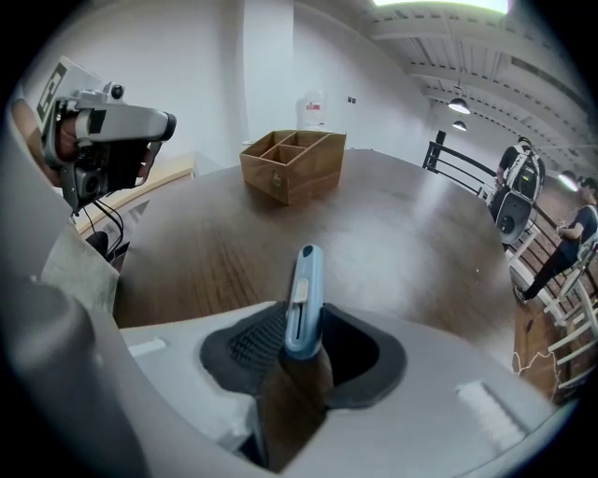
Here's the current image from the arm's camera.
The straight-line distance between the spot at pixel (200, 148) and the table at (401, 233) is 1.641 m.
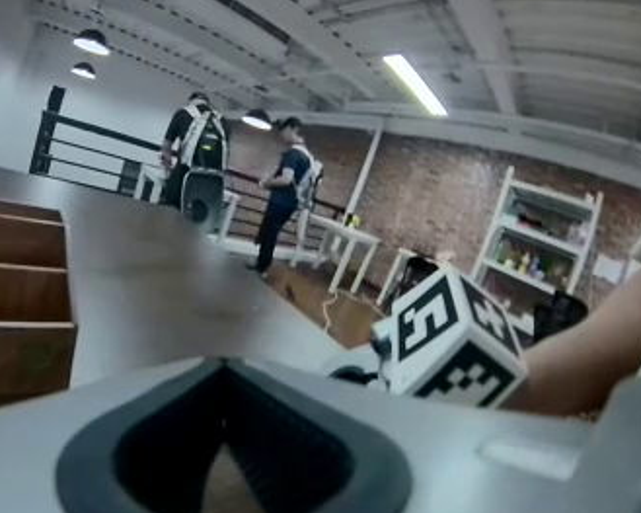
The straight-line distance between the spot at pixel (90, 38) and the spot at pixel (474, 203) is 4.784 m.
